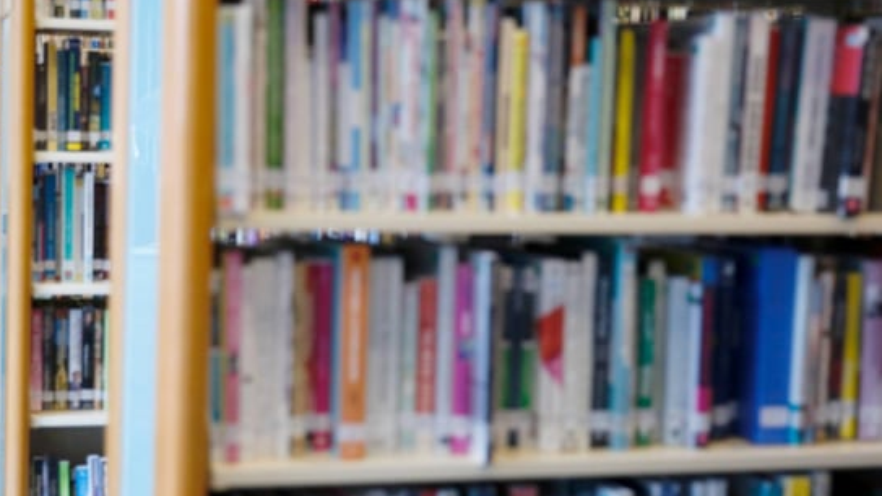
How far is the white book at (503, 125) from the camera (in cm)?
211.5
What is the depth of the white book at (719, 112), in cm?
218.2
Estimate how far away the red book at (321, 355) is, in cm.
208.6
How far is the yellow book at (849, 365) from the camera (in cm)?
228.9
